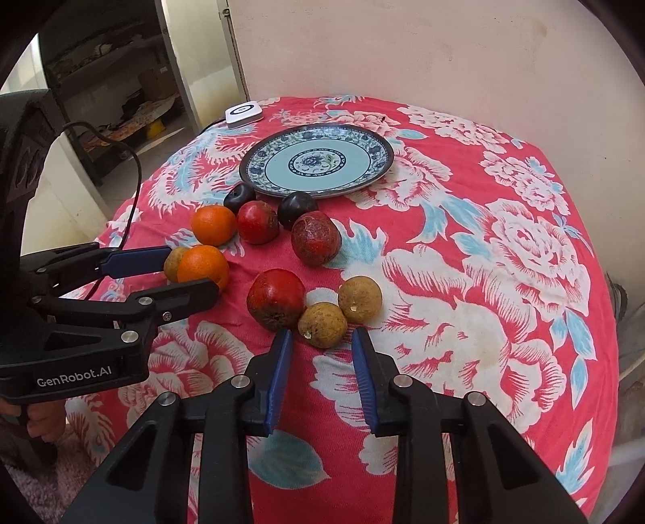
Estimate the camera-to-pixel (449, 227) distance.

6.6 in

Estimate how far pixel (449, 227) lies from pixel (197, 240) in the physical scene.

7.8 in

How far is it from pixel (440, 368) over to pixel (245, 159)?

9.6 in

